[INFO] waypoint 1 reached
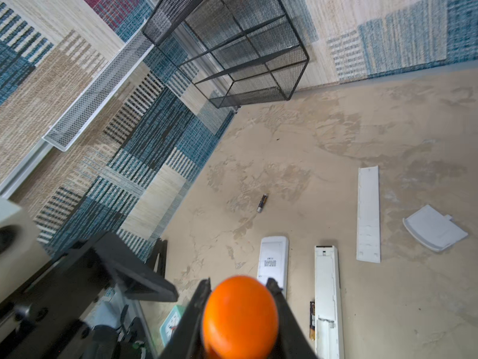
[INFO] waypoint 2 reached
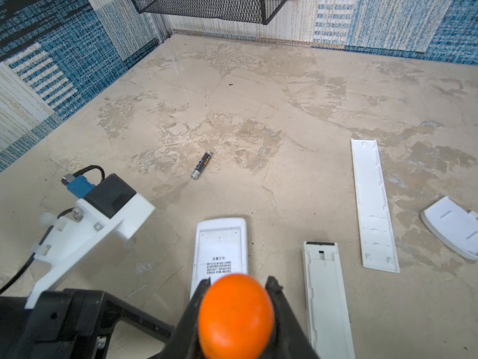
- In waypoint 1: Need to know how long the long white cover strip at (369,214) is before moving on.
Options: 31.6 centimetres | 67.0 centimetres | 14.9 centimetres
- 14.9 centimetres
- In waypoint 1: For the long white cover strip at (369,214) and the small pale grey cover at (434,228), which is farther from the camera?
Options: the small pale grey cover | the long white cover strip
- the long white cover strip
